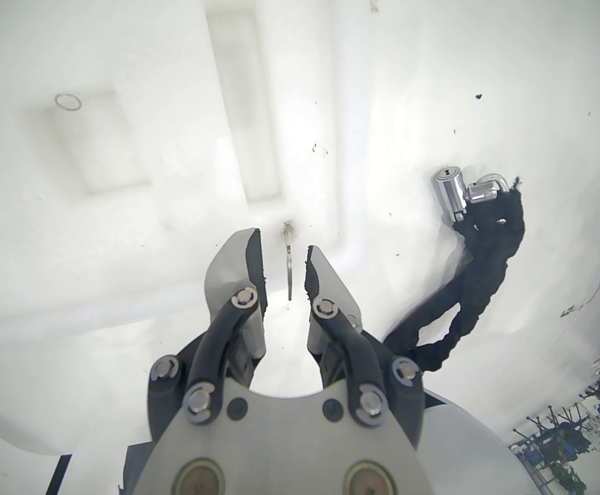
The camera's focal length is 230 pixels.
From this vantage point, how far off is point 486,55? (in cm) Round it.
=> 14 centimeters
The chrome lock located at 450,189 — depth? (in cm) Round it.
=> 18 centimeters
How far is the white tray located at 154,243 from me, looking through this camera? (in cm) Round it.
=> 13 centimeters
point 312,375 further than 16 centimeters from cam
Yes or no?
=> yes
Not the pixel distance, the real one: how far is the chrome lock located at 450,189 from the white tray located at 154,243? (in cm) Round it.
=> 22 centimeters
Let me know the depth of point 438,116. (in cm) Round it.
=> 16 centimeters
